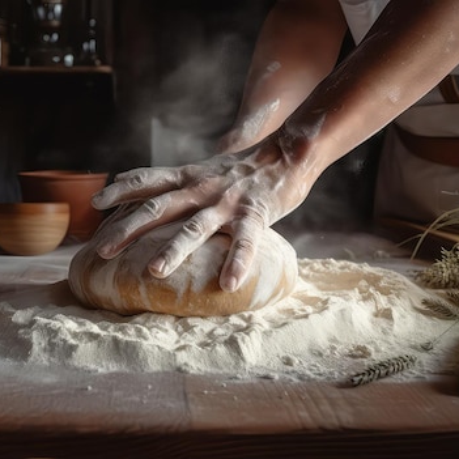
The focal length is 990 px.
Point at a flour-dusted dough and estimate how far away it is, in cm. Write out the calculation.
Pixel: (183, 280)
Edges: (68, 280), (296, 275)
Size in pixels = sqrt((296 - 68)^2 + (280 - 275)^2) = 228 px
Physical size: about 21.4 cm
Depth = focal length * physical size / size in pixels = 990 * 21.4 / 228 = 92.9 cm
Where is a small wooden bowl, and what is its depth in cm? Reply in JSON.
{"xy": [28, 225], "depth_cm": 129.0}
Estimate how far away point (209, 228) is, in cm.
93.4
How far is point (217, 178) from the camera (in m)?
0.980
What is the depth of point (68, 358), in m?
0.858
